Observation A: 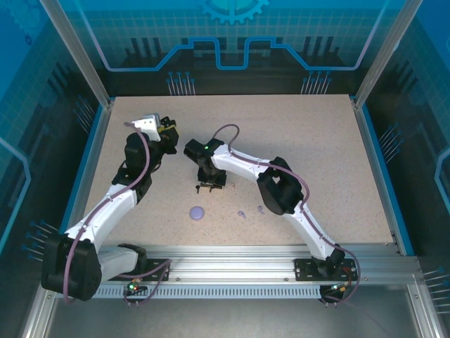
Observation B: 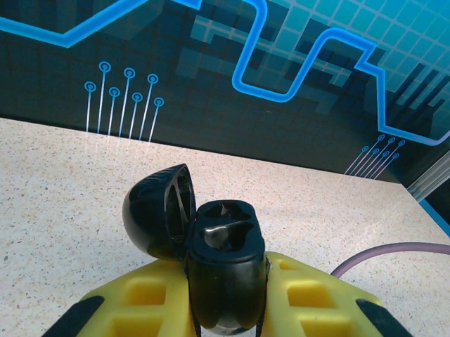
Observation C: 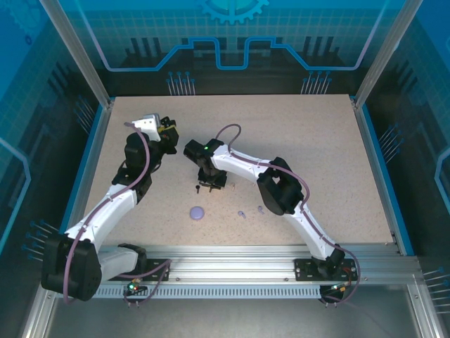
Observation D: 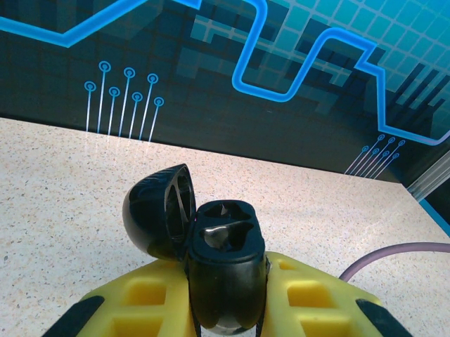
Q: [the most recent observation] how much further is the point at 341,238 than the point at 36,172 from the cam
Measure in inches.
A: 5.3 in
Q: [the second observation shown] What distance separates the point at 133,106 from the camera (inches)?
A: 18.8 in
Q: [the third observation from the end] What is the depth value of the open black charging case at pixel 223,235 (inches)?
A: 3.4 in
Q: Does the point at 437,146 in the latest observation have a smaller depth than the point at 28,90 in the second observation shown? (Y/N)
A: N
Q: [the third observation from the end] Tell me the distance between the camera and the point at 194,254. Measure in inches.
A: 2.9 in
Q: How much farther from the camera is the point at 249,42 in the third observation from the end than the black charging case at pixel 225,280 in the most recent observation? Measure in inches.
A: 14.7 in
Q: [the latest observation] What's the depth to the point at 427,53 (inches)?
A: 20.4 in
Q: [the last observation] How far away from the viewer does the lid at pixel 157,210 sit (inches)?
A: 2.9 in
